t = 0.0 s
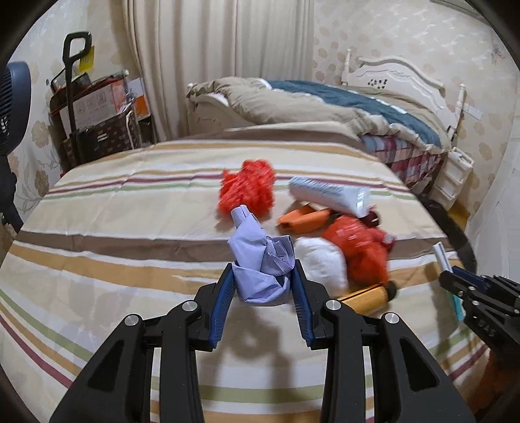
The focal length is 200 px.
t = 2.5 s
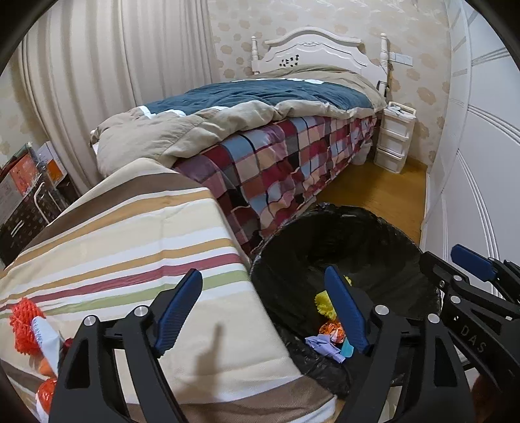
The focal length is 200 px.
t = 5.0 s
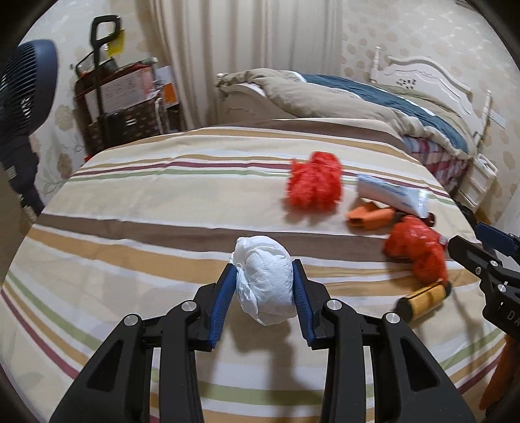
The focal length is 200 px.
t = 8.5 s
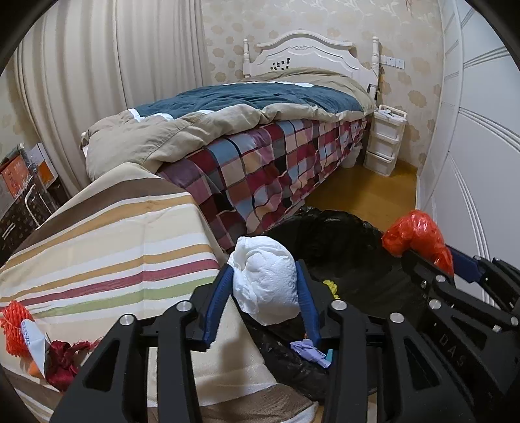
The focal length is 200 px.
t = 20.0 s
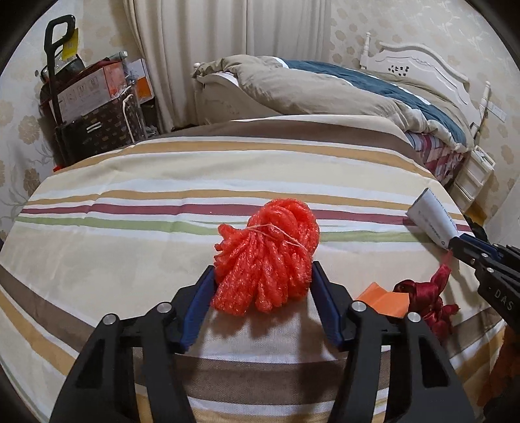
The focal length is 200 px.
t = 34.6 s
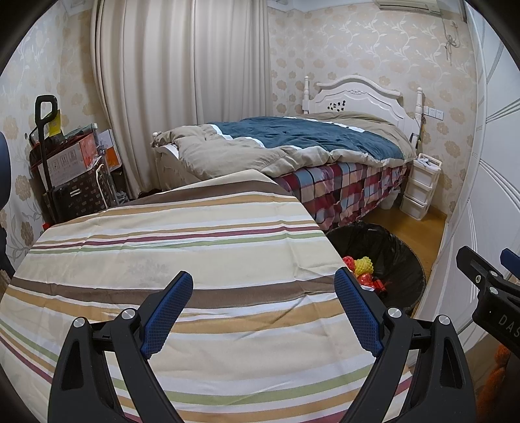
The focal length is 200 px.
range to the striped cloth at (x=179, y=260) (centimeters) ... 28.9
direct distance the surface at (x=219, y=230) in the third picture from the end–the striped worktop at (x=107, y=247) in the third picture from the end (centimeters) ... 32.8
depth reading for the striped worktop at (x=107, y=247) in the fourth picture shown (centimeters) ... 18.3
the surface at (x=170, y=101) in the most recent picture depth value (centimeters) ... 157.9
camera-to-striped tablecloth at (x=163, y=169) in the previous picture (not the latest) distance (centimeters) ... 21.1
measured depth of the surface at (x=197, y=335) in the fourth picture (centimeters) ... 6.2
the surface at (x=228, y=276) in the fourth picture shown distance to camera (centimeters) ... 10.7
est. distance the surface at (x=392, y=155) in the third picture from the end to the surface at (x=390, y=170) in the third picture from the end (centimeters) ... 16.5
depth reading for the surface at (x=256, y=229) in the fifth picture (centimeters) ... 11.0
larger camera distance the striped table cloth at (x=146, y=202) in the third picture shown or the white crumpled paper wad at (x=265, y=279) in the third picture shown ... striped table cloth
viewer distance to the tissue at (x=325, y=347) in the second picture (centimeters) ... 24.2
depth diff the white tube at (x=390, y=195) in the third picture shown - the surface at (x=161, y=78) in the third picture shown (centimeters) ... -93.0
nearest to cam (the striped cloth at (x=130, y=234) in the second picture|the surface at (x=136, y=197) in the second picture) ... striped cloth at (x=130, y=234) in the second picture
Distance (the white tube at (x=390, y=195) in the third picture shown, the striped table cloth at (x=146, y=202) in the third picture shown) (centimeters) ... 28.5
